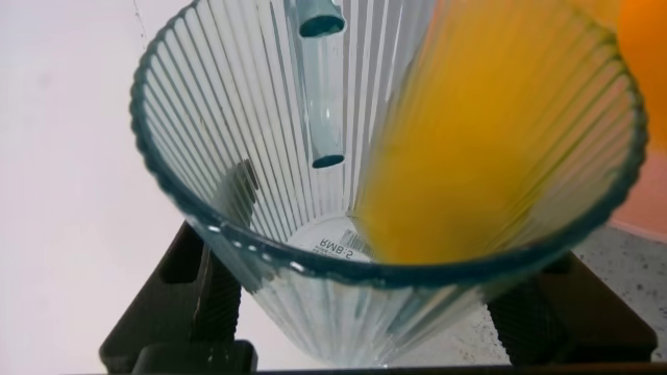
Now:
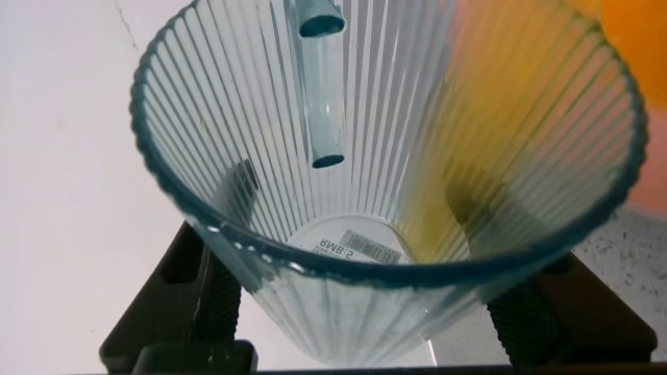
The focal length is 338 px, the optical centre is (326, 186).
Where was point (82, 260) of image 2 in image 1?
[42, 227]
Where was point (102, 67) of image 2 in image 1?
[99, 31]
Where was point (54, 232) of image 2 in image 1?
[16, 193]
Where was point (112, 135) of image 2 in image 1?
[97, 102]
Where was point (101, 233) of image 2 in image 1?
[68, 201]
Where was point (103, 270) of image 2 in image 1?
[64, 240]
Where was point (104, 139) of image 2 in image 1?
[89, 104]
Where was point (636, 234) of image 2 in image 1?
[593, 261]
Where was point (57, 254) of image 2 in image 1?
[15, 217]
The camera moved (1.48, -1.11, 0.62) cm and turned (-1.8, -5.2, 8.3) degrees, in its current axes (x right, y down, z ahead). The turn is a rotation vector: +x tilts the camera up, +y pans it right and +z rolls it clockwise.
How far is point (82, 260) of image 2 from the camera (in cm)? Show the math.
Match in image 1: (42, 227)
Lens distortion: small
Corrected for the turn = (42, 227) rotated by (1.8, 5.2, -8.3) degrees = (99, 249)
Disparity in x = 99 - 82 = 17 px
Pixels from centre = 99 - 326 = -227 px
Depth = (focal length * move right - pixels from centre * move ahead) / disparity = (338 * 1.48 - (-227) * 0.62) / 17 = (500.24 - (-140.74)) / 17 = 640.98 / 17 = 37.7 cm
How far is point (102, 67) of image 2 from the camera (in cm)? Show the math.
Match in image 1: (99, 31)
Lens distortion: small
Corrected for the turn = (99, 31) rotated by (1.8, 5.2, -8.3) degrees = (119, 58)
Disparity in x = 119 - 102 = 17 px
Pixels from centre = 119 - 326 = -207 px
Depth = (focal length * move right - pixels from centre * move ahead) / disparity = (338 * 1.48 - (-207) * 0.62) / 17 = (500.24 - (-128.34)) / 17 = 628.58 / 17 = 37.0 cm
